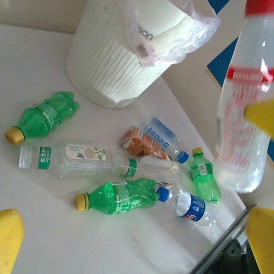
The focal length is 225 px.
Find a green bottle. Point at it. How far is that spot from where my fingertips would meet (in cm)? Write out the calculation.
Where the fingertips would meet: pixel (134, 220), depth ~ 9.4 cm
Green bottle: pixel (119, 197), depth ~ 40.8 cm
Forward = object depth - fingertip depth = 40.8 - 9.4 = 31.4 cm
Right of the fingertips ~ -2.1 cm
Down from the fingertips ~ 7.6 cm
Total distance = sqrt(forward**2 + right**2 + down**2) = sqrt(31.4**2 + (-2.1)**2 + 7.6**2) = 32.4 cm
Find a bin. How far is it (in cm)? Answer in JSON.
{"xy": [108, 63], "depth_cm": 47.6}
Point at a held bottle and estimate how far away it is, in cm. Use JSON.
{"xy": [236, 131], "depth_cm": 23.5}
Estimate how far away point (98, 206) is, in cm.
40.8
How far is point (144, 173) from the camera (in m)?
0.491
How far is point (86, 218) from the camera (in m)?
0.412
